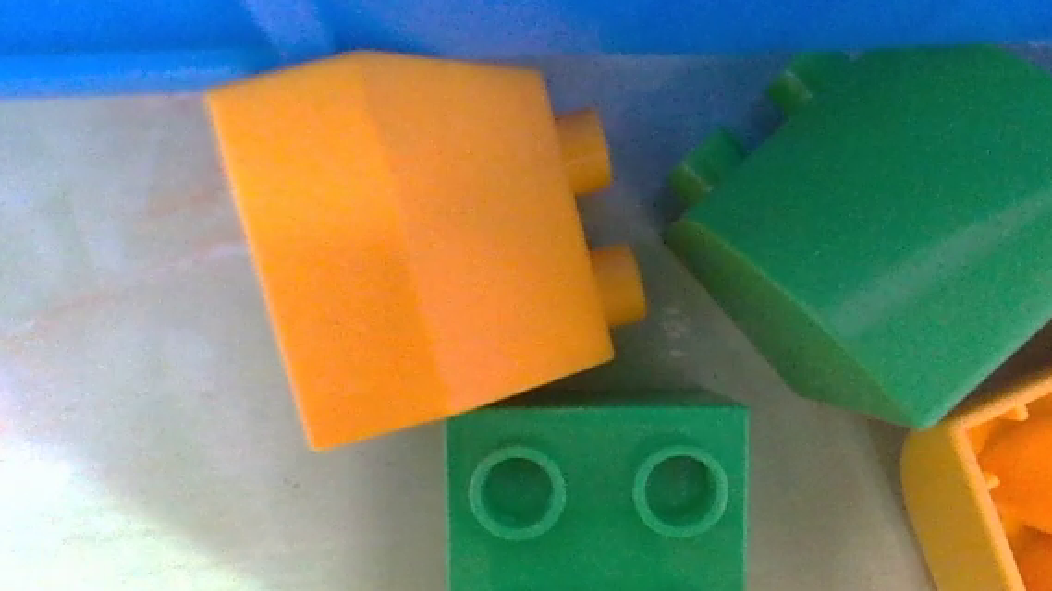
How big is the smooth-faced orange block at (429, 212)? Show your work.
Actual span ≈ 3.1 cm
Edges: (387, 54), (481, 405)
Span in the image = √((481 − 387)² + (405 − 54)²) = 363 px
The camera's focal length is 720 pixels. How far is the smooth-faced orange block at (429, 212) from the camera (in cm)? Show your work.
Depth = focal length × actual span / span in the image = 720 × 3.1 / 363 = 6.1 cm
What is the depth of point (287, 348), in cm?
6.1
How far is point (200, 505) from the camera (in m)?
0.09
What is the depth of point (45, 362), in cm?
9.0
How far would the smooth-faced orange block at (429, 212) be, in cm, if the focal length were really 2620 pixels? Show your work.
Depth = focal length × actual span / span in the image = 2620 × 3.1 / 363 = 22.4 cm
